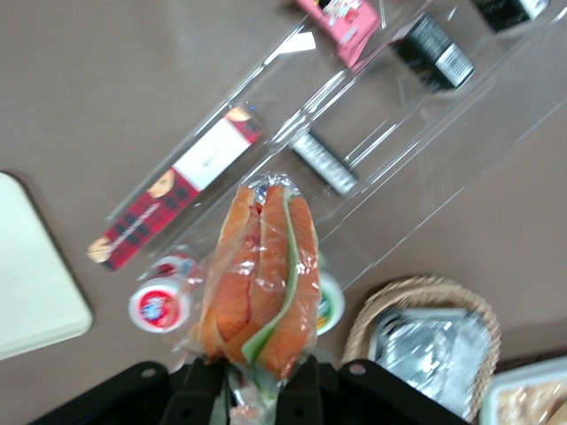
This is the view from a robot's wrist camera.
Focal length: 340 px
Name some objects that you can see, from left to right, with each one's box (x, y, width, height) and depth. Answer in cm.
1. white plastic board: [0, 173, 92, 186]; 51.1 cm
2. red plaid snack box: [87, 107, 174, 164]; 35.7 cm
3. clear plastic tray: [109, 0, 458, 288]; 48.6 cm
4. white round container: [128, 277, 62, 56]; 34.0 cm
5. white round container: [151, 254, 45, 23]; 38.9 cm
6. black small box: [291, 132, 67, 64]; 33.2 cm
7. pink snack bag: [296, 0, 85, 68]; 37.4 cm
8. white round container: [316, 272, 29, 64]; 28.5 cm
9. woven basket: [342, 276, 159, 145]; 50.0 cm
10. silver foil package: [369, 309, 122, 109]; 48.9 cm
11. black small box: [391, 13, 84, 77]; 31.4 cm

